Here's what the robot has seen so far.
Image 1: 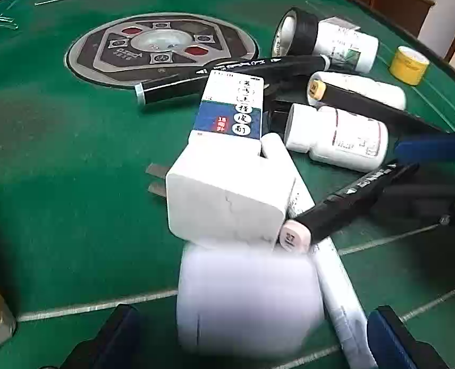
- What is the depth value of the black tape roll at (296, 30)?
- ~23.1 centimeters
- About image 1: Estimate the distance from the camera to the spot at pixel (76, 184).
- ~17.3 centimeters
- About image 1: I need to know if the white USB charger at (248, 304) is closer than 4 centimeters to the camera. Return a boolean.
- false
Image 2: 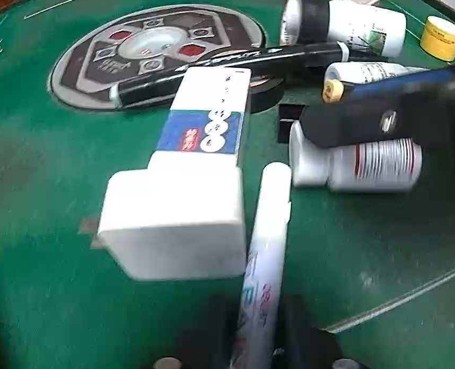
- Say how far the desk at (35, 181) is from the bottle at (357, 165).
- ~18.1 centimeters
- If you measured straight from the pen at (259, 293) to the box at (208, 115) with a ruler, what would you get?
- ~8.1 centimeters
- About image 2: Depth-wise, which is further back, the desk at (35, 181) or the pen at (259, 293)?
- the desk
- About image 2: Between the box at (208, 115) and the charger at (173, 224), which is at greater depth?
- the box
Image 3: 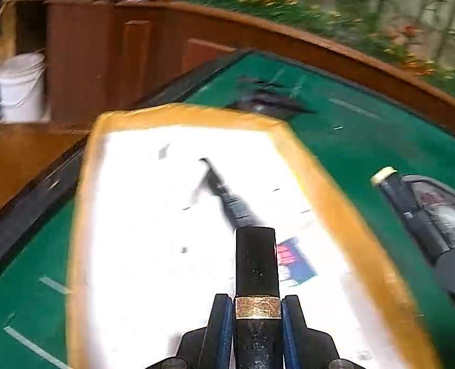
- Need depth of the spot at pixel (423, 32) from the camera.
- ~111.4 centimeters
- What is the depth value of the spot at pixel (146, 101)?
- ~40.4 centimeters
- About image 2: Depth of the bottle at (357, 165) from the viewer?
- ~13.9 centimeters
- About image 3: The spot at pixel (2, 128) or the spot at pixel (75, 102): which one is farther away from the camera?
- the spot at pixel (75, 102)
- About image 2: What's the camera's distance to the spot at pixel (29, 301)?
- ~13.0 centimeters
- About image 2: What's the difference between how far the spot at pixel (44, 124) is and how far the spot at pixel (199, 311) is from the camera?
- ~8.5 centimeters
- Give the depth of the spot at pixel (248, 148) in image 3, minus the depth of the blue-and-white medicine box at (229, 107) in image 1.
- 15.2 centimeters
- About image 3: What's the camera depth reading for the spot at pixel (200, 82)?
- ~47.7 centimeters
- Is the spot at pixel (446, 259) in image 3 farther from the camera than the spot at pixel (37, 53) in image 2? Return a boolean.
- false
